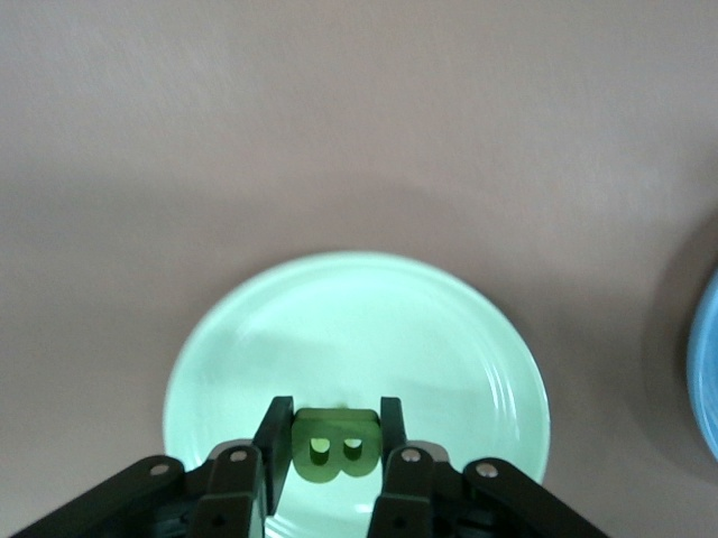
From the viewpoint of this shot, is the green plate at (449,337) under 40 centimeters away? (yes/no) Yes
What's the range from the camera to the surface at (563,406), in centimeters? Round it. 25 centimeters
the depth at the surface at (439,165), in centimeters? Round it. 22 centimeters
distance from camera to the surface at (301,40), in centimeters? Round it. 21 centimeters
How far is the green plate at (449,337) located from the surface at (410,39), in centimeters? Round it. 15 centimeters
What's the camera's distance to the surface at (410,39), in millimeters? 211 millimeters
